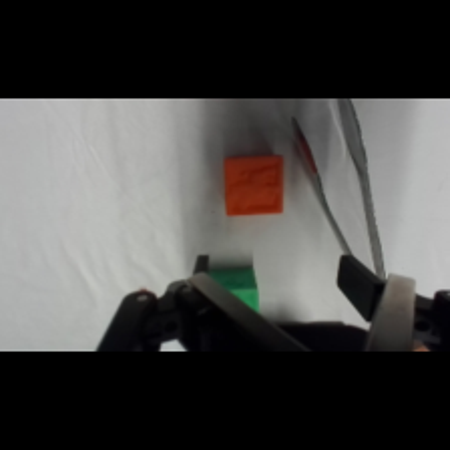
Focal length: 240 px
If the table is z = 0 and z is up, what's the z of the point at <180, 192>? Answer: It's 0.0cm up.
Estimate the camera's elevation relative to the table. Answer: It's 28.5cm up.
